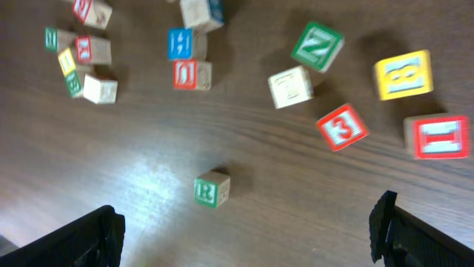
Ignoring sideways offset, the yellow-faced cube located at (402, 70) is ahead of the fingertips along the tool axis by 10.6 centimetres.
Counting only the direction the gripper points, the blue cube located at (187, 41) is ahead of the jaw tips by 19.2 centimetres.
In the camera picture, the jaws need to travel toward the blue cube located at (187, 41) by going up.
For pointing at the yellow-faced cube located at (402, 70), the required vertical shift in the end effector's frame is up.
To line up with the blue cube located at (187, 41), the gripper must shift left.
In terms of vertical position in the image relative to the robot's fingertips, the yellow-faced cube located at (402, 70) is further up.
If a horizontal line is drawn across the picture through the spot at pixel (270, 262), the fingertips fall above it.
